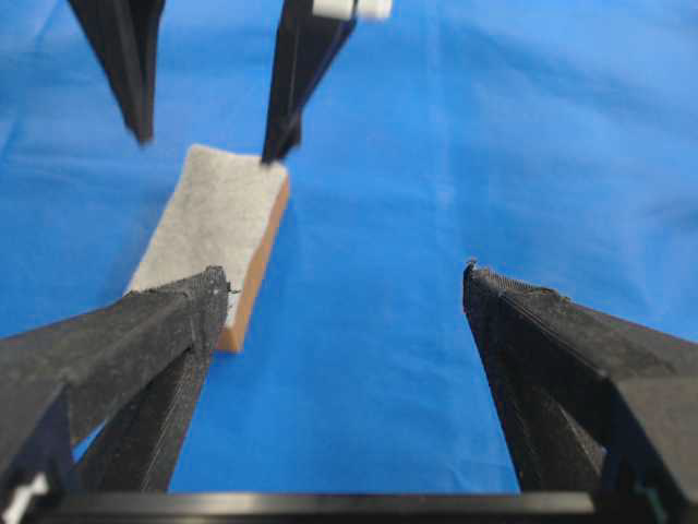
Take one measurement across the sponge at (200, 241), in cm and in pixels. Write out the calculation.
Physical size ≈ 5.9 cm
Edge pixels: (156, 228), (266, 261)
Size in the image = √((266 − 156)² + (261 − 228)²) = 115 px
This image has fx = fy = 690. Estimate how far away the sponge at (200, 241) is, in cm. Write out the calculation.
Distance = focal length × physical size / size in the image = 690 × 5.9 / 115 = 35.4 cm
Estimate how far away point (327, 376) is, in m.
0.344
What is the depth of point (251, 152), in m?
0.426
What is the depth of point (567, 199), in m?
0.417
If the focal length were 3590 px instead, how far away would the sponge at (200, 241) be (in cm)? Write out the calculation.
Distance = focal length × physical size / size in the image = 3590 × 5.9 / 115 = 184.2 cm
